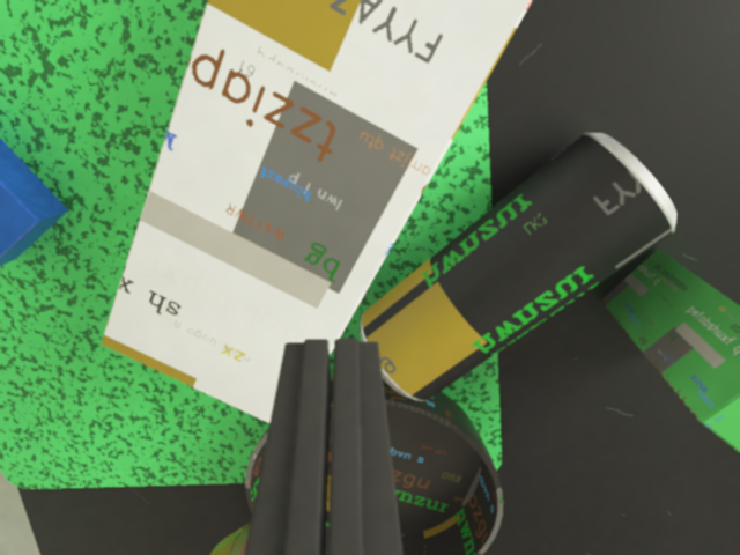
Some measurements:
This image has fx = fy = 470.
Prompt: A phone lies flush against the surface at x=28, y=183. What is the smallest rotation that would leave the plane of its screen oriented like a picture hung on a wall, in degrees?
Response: 0

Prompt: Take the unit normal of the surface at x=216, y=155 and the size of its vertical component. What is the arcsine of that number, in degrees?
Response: 90

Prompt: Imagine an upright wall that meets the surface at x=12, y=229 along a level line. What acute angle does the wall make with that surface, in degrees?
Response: 90

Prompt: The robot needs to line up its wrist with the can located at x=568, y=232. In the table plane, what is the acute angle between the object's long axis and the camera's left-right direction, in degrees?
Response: 44

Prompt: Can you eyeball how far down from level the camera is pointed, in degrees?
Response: 66

